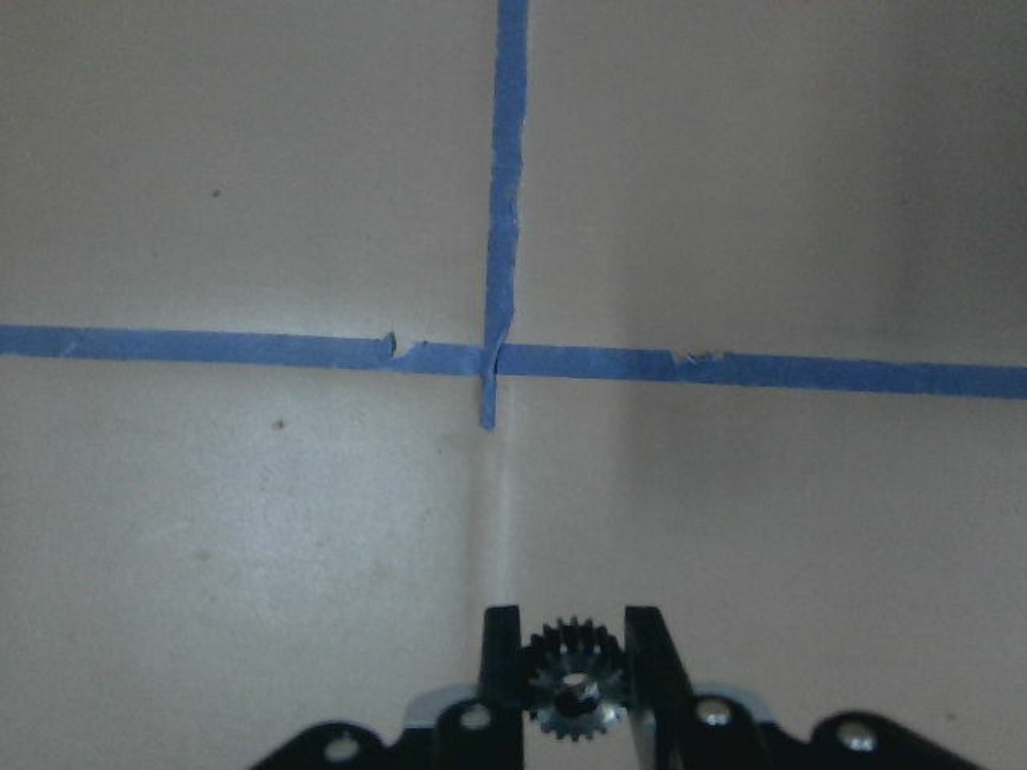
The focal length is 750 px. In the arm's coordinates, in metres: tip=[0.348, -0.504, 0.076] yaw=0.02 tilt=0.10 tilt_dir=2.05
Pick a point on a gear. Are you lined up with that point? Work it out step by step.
Gear: at (575, 658)
Going straight down, the gripper lands at: (571, 653)
Error right in the image ≈ 0.000 m
Error up in the image ≈ 0.004 m
Image right, in the arm's axes = (cos(yaw), sin(yaw)) = (cos(0.02), sin(0.02)) = (1.000, 0.020)
Image up, in the arm's axes = (-sin(yaw), cos(yaw)) = (-0.020, 1.000)
Move = error right × image right + error up × image up = 0.000 × (1.000, 0.020) + 0.004 × (-0.020, 1.000) = (0.000, 0.004) m
New position = tip + move = (0.348, -0.504) + (0.000, 0.004) = (0.348, -0.500) m
Length of the move = √(0.000² + 0.004²) = 0.004 m
Lined up (within 0.02 m)? 0.004 < 0.02, so yes
